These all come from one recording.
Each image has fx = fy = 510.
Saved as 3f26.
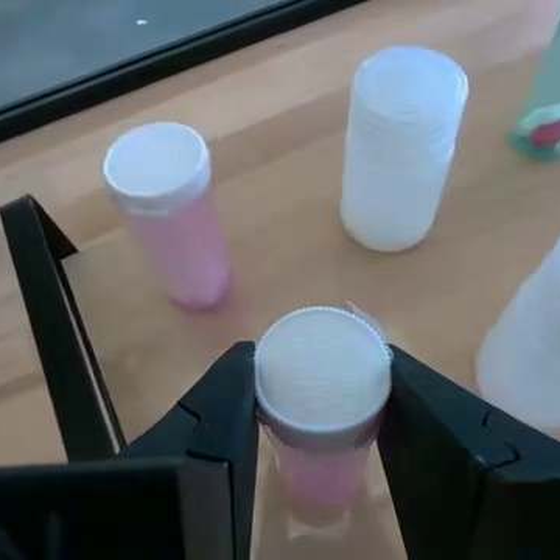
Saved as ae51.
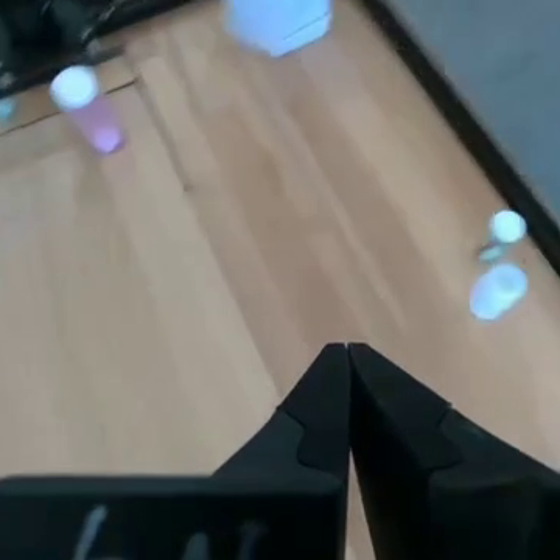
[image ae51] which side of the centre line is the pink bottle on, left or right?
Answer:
left
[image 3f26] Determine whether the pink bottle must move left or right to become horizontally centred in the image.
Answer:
right
